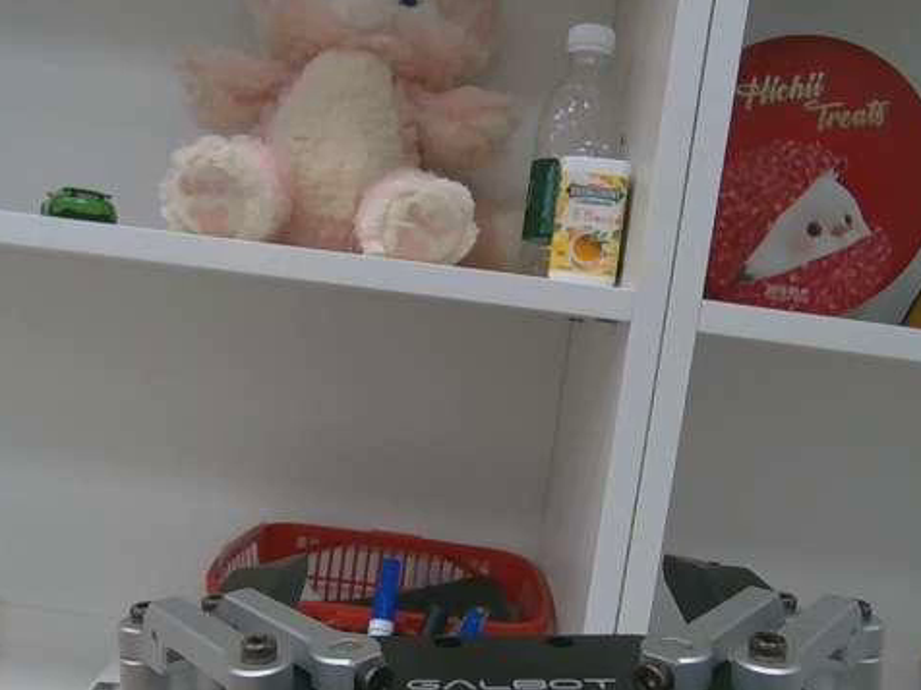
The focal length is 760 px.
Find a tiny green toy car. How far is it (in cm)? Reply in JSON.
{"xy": [78, 205], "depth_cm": 47.8}
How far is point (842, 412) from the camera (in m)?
0.680
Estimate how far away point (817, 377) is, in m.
0.676
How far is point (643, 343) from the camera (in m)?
0.435
